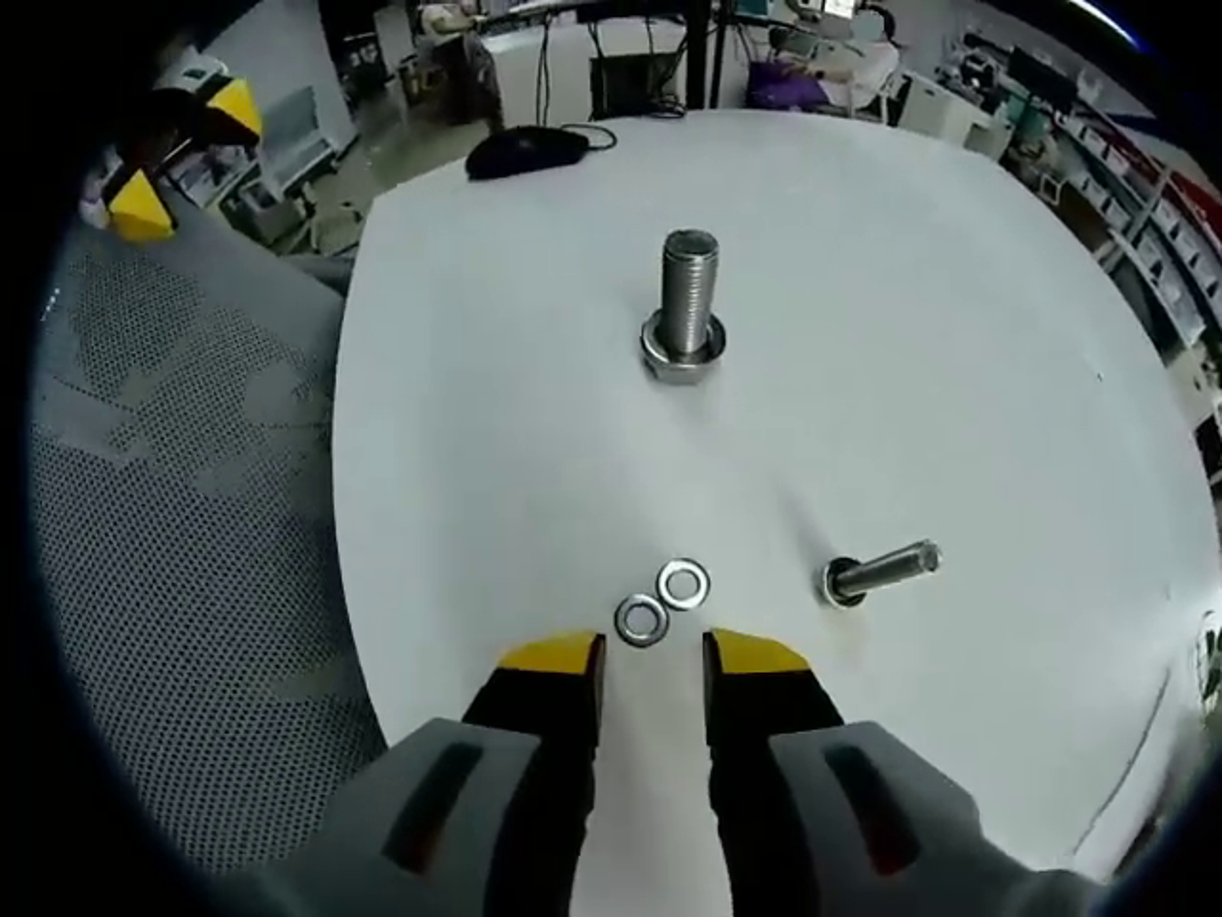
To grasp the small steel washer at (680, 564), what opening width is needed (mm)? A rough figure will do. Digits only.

19

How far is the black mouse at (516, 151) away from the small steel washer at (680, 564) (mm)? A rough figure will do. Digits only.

343

